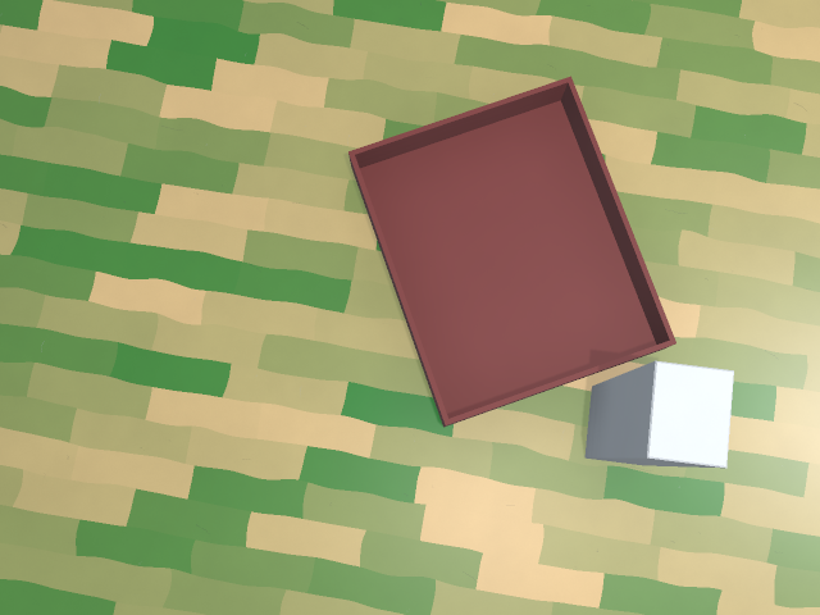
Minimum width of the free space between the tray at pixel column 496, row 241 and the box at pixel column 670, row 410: 0.3 in
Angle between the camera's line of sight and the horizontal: 81 degrees
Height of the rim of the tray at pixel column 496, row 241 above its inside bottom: 1.3 in
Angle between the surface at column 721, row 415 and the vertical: 89 degrees
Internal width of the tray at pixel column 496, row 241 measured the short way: 5.8 in
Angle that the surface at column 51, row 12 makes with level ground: 0 degrees
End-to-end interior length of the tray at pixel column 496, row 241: 7.0 in
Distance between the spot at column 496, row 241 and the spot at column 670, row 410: 8.5 in
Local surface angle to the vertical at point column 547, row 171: 90 degrees
